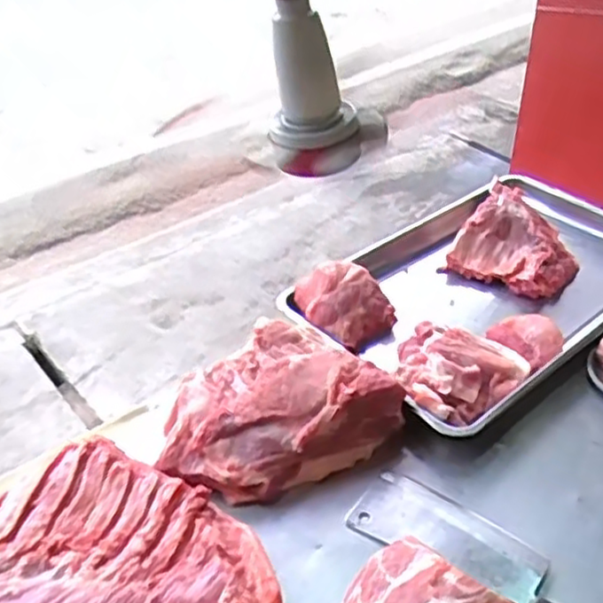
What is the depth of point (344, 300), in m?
0.997
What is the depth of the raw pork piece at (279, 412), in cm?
85.7
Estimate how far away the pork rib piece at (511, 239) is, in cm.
115.6
